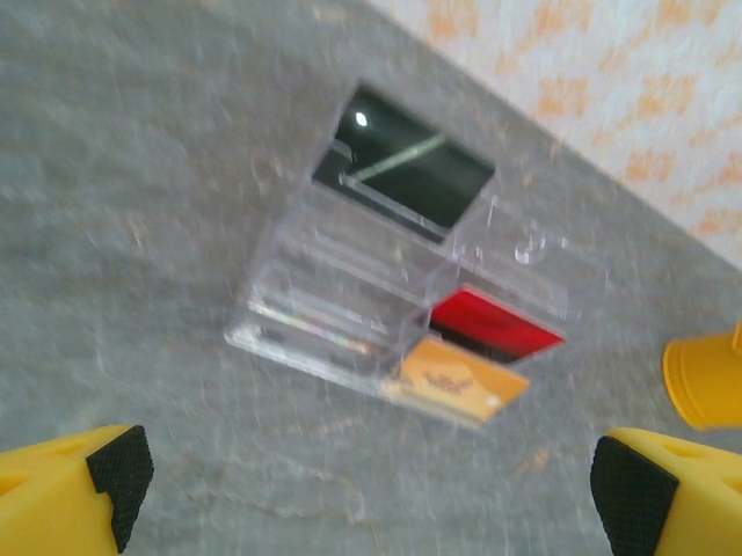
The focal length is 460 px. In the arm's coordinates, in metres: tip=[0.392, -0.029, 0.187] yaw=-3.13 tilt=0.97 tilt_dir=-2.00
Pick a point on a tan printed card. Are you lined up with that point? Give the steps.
Tan printed card: at (462, 382)
Going straight down, the gripper lands at: (197, 460)
Offset right in the image ~ 0.150 m
Offset up in the image ~ 0.046 m
Image right, in the arm's axes = (cos(yaw), sin(yaw)) = (cos(-3.13), sin(-3.13)) = (-1.000, -0.012)
Image up, in the arm's axes = (-sin(yaw), cos(yaw)) = (0.012, -1.000)
Move = offset right * image right + offset up * image up = 0.150 * (-1.000, -0.012) + 0.046 * (0.012, -1.000) = (-0.149, -0.048) m
Target = tip + move = (0.392, -0.029) + (-0.149, -0.048) = (0.243, -0.077) m
Length of the move = sqrt((-0.149)**2 + (-0.048)**2) = 0.157 m
Lined up (within 0.02 m)? 0.157 >= 0.02, so no
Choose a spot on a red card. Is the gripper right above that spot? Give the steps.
Red card: at (501, 327)
Going straight down, the gripper lands at: (197, 460)
Offset right in the image ~ 0.158 m
Offset up in the image ~ 0.076 m
Image right, in the arm's axes = (cos(yaw), sin(yaw)) = (cos(-3.13), sin(-3.13)) = (-1.000, -0.012)
Image up, in the arm's axes = (-sin(yaw), cos(yaw)) = (0.012, -1.000)
Move = offset right * image right + offset up * image up = 0.158 * (-1.000, -0.012) + 0.076 * (0.012, -1.000) = (-0.157, -0.078) m
Target = tip + move = (0.392, -0.029) + (-0.157, -0.078) = (0.235, -0.107) m
Length of the move = sqrt((-0.157)**2 + (-0.078)**2) = 0.175 m
Lined up (within 0.02 m)? 0.175 >= 0.02, so no
